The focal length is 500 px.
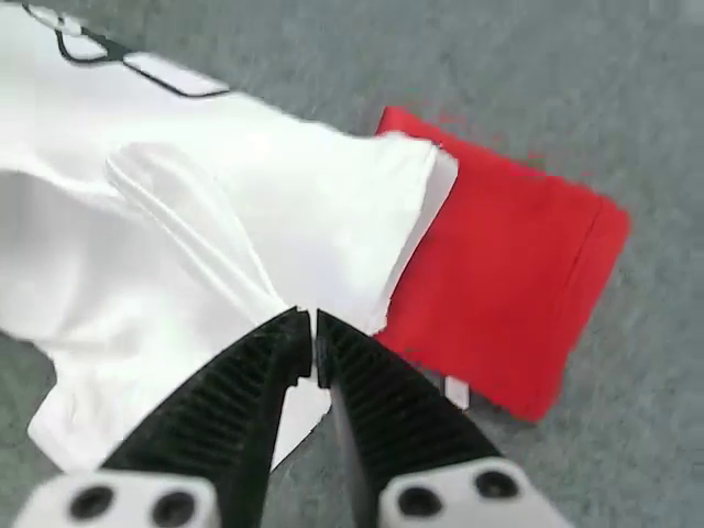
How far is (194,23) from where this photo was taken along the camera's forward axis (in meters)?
0.278

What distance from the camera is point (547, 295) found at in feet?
1.008

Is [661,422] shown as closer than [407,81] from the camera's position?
No

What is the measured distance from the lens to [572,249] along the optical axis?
12.28 inches

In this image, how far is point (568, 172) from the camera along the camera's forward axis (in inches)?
13.62

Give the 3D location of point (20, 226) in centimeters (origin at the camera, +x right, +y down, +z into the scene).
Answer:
(-16.2, -1.6, 24.9)

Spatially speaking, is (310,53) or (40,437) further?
(310,53)

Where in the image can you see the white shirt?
[221, 231]

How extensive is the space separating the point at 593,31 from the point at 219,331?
0.324 m

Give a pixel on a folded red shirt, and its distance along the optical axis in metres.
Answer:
(495, 286), 0.301 metres

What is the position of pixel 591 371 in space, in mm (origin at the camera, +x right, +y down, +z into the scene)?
(169, 78, 345)

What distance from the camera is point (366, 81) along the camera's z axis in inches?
11.92

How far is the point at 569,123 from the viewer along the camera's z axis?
0.346m

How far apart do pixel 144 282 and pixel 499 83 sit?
9.91 inches

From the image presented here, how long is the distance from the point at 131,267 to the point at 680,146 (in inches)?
15.34

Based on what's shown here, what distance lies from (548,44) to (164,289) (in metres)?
0.294

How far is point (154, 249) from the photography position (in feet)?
0.818

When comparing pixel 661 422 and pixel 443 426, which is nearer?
pixel 443 426

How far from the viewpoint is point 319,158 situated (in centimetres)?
26.6
